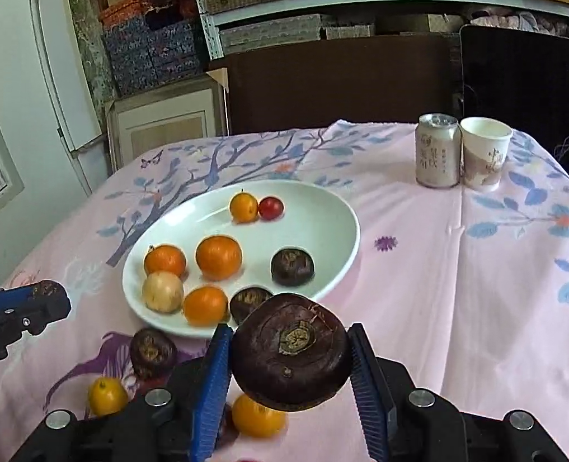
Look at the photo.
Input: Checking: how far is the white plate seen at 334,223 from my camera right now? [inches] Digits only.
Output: 14.8
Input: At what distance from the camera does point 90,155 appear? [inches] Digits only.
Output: 57.3
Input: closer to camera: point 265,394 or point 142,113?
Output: point 265,394
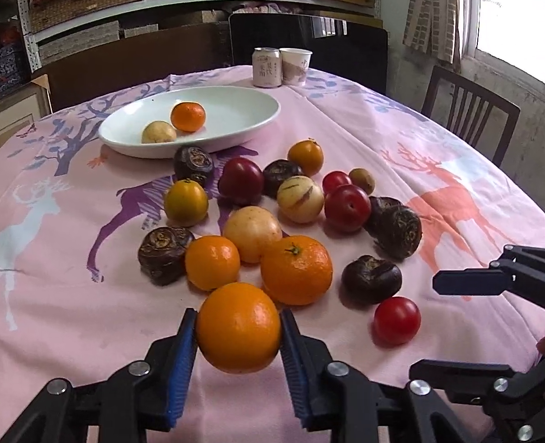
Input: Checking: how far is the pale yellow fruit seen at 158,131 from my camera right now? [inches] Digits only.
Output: 11.0
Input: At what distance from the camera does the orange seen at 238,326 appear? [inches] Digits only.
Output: 3.9
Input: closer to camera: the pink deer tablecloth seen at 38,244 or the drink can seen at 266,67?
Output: pink deer tablecloth
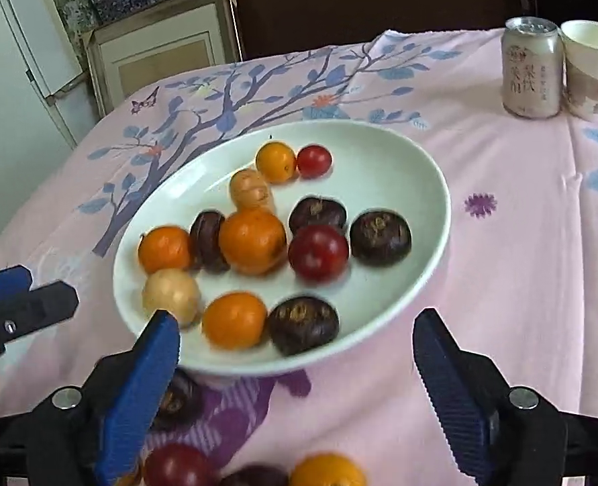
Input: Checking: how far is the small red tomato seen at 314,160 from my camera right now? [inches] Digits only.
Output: 13.8
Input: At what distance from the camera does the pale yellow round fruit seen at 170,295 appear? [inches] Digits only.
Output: 10.3
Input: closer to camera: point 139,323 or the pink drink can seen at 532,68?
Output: point 139,323
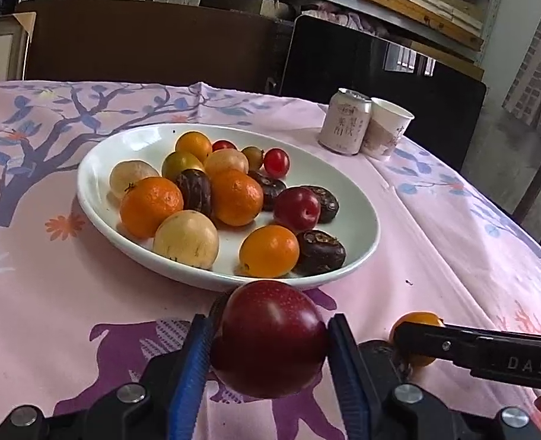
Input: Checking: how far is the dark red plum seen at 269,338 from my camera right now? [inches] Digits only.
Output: 4.3
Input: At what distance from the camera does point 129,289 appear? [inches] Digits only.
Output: 8.6
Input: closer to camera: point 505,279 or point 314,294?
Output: point 314,294
